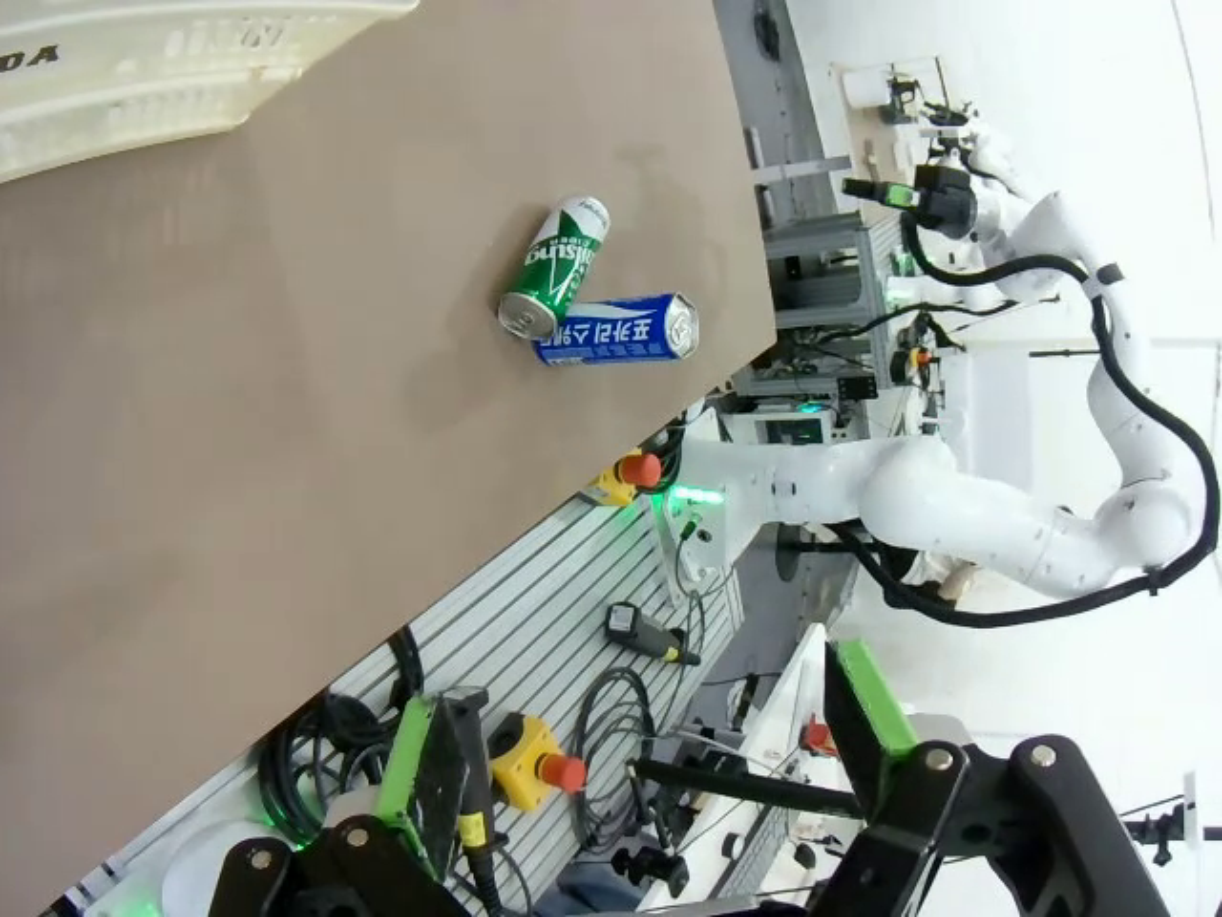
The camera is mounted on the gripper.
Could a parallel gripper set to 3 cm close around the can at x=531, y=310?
No.
